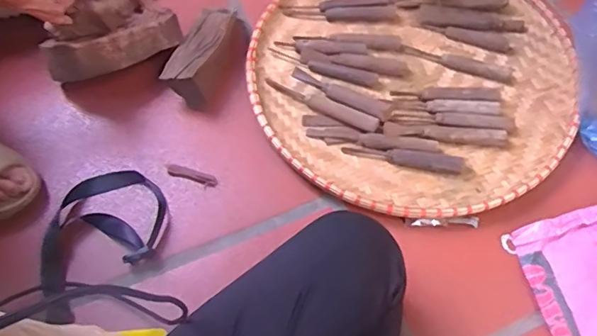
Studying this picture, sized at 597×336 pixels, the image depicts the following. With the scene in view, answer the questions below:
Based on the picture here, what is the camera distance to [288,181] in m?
0.738

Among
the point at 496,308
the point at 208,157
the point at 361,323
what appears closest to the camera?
the point at 361,323

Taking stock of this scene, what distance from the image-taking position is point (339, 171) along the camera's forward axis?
765 mm

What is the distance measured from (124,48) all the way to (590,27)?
633 mm

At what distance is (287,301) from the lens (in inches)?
20.57

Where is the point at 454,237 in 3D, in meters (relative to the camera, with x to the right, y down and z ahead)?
(0.212, 0.094, 0.723)

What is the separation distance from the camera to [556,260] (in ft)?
2.284

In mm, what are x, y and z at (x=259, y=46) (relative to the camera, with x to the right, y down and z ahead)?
(-61, -193, 844)

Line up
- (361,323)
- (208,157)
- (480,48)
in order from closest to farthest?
1. (361,323)
2. (208,157)
3. (480,48)

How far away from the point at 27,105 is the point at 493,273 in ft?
2.347

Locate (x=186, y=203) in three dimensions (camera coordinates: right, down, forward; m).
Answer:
(-0.156, 0.050, 0.739)

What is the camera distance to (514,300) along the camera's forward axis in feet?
2.249

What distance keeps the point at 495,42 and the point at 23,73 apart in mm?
749

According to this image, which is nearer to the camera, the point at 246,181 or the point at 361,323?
the point at 361,323

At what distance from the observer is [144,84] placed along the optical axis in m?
0.822

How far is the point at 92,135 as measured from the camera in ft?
2.580

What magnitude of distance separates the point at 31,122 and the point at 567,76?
82.4 cm

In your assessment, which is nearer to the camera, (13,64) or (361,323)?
(361,323)

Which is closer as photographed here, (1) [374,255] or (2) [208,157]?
(1) [374,255]

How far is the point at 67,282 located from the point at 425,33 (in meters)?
0.656

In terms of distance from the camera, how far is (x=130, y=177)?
0.742m

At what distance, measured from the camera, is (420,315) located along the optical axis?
69.3cm

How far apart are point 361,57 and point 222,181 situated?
0.974 feet
